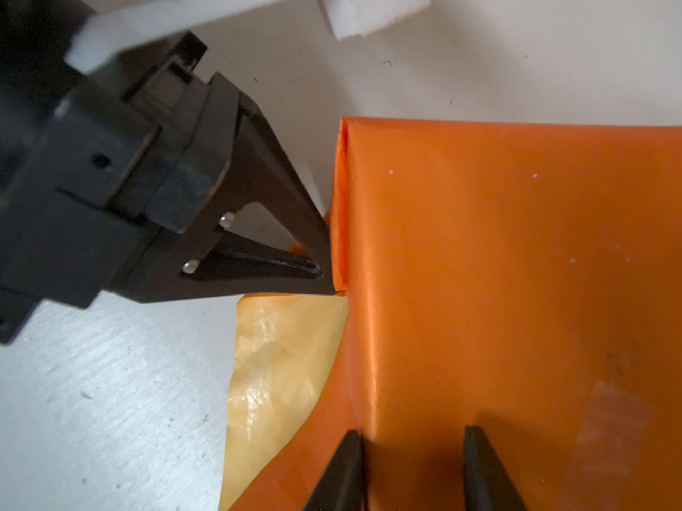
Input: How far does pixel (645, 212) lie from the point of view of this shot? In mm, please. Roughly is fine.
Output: Roughly 101 mm from the viewpoint.
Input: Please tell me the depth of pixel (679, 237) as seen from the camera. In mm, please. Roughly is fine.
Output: About 98 mm from the camera.
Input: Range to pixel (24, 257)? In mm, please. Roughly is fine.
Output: I'd say 93 mm.
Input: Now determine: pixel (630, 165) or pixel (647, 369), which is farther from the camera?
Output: Pixel (630, 165) is deeper.
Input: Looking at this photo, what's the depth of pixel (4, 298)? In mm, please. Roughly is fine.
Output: 100 mm, roughly.
